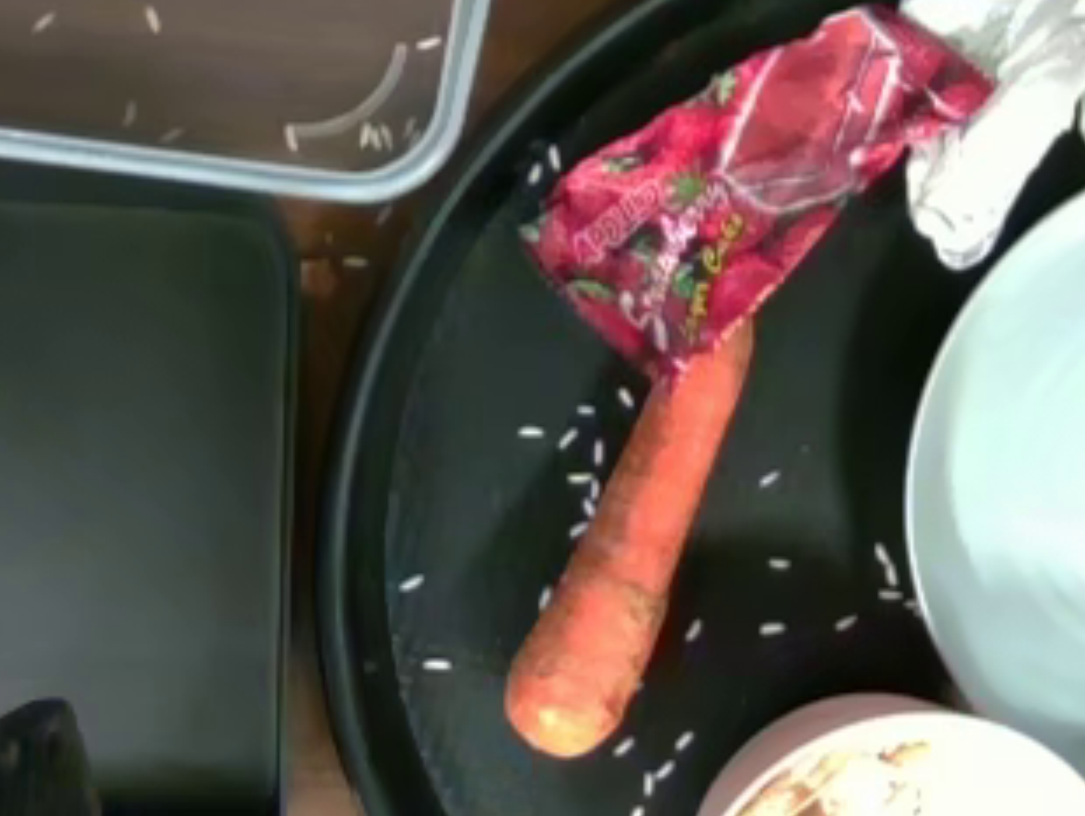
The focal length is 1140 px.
[INFO] the red wrapper real width: 4.9 centimetres.
[INFO] camera depth of the red wrapper: 30.1 centimetres.
[INFO] the red wrapper long side: 11.8 centimetres.
